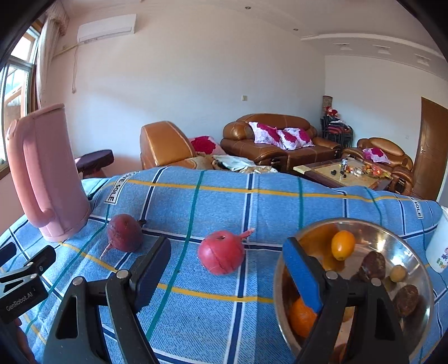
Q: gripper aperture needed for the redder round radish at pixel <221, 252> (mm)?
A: 49 millimeters.
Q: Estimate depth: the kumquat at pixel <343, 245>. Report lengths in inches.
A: 7.0 inches.
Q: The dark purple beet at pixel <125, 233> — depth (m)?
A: 0.185 meters.
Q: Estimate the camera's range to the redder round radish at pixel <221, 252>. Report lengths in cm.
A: 16.3 centimeters.
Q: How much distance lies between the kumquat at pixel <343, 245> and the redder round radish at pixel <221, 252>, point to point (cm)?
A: 15.8 centimeters.
